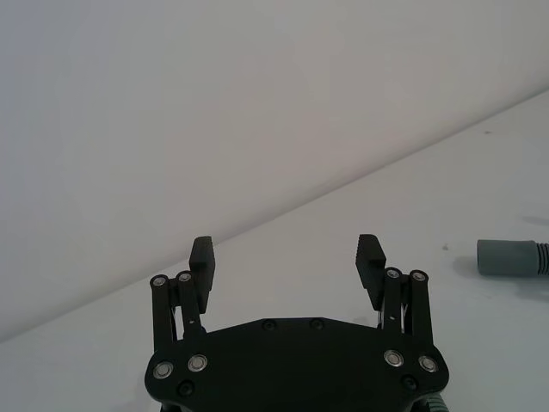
| real distance the point at [41, 46] to the point at [483, 273] | 15.3 inches. |
| real distance the point at [15, 52] to the point at [110, 245] | 7.5 inches. |
| real distance the point at [212, 141] to the point at [293, 82] | 4.3 inches. |
| camera range to the point at [293, 82] | 14.3 inches. |
